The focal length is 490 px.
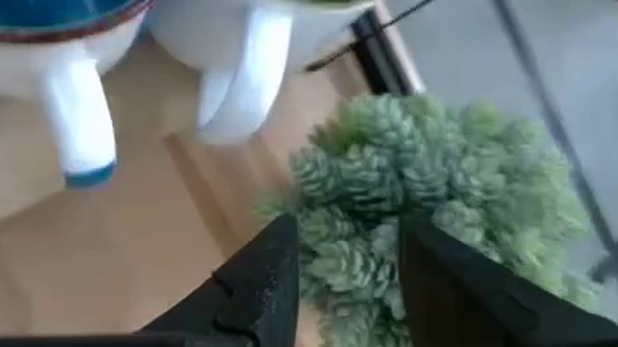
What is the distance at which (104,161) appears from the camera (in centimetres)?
14.0

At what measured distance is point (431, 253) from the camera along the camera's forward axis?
0.086 m

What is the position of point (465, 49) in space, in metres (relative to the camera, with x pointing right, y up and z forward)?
(0.511, 0.408, 1.601)

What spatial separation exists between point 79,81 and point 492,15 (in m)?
1.782

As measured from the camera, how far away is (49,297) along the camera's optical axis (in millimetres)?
235

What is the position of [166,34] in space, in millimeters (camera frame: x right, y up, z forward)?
(-58, 57, 200)

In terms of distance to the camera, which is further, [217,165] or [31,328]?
[217,165]

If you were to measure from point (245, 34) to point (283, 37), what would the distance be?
0.013 m

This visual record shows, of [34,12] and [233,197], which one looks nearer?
[34,12]

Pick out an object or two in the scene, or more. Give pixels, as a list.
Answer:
- small green potted plant (438, 218)

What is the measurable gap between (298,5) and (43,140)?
12.0 cm

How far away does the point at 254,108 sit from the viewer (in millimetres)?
164

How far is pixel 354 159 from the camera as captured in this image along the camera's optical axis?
19.4 cm

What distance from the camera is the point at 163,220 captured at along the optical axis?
0.262 m

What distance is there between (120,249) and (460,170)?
6.67 inches

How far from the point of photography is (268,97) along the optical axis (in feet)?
0.539

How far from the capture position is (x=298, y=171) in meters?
0.196

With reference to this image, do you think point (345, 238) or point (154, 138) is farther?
point (154, 138)
